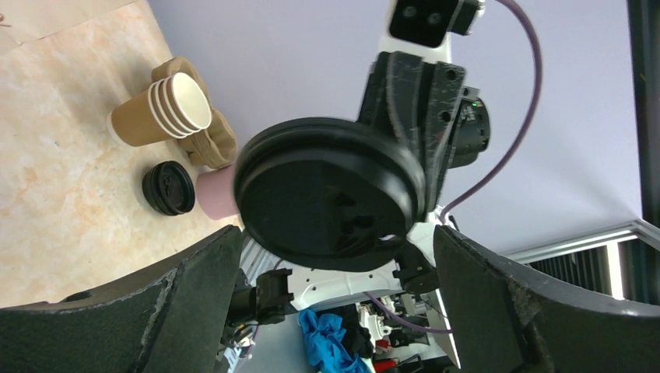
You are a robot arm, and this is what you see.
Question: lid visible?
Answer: yep

